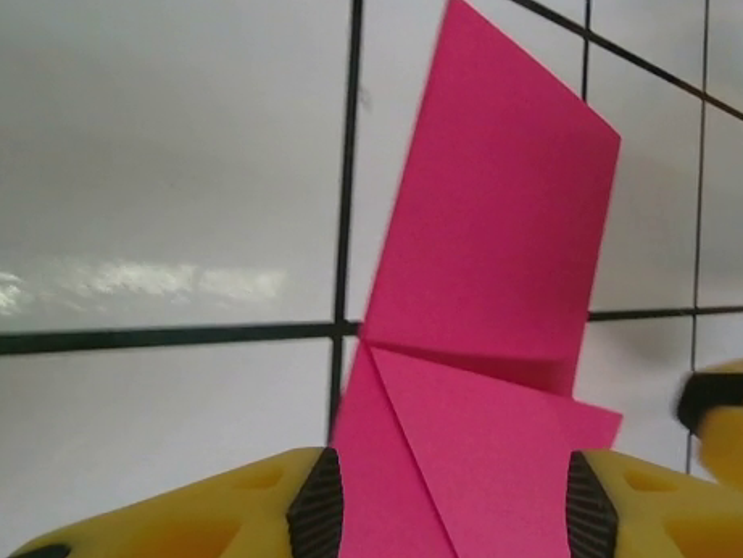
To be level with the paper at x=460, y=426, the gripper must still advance 72 millimeters.
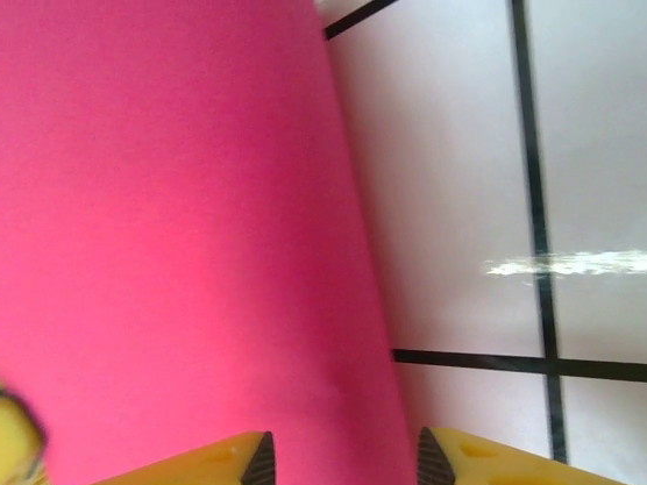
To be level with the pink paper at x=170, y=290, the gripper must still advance 26 millimeters.
